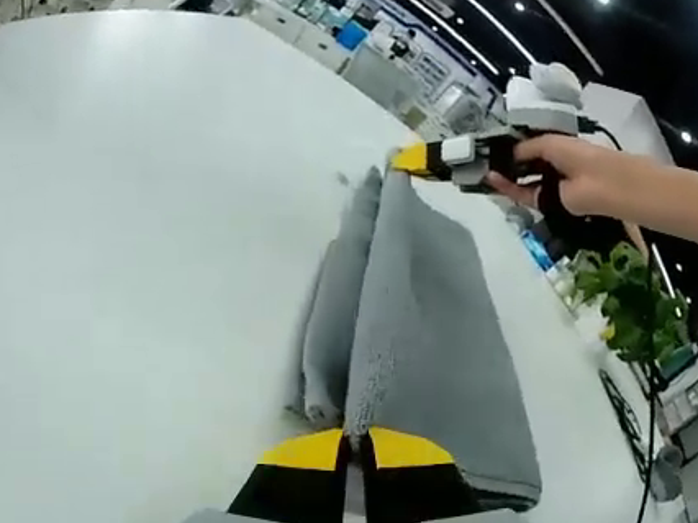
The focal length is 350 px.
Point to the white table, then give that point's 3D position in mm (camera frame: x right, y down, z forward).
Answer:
[87,220], at (-129, -21, 135)

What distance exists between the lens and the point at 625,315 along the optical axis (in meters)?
0.63

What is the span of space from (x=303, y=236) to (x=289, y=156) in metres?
0.12

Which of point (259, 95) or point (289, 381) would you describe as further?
point (259, 95)

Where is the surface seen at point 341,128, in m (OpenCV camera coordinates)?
(-0.014, -0.212, 0.528)

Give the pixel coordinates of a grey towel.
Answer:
(408, 317)

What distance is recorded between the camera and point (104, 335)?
0.11m

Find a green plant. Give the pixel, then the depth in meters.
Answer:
[628, 309], 0.629 meters

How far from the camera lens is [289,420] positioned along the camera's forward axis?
0.14 m

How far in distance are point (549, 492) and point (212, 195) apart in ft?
1.16

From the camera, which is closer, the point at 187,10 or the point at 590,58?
the point at 187,10

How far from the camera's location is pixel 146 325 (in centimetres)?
12.7

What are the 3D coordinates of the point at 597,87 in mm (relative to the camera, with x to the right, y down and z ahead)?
(3076, -2239, 3133)

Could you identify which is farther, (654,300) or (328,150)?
(654,300)

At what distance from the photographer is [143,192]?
0.17m

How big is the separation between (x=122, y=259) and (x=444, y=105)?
13.030 feet

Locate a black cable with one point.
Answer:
(623, 413)

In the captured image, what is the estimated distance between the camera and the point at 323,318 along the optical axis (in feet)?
0.62

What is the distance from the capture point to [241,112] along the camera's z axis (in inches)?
13.14

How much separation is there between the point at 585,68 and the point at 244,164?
5.07 meters

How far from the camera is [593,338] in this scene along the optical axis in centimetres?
72.4
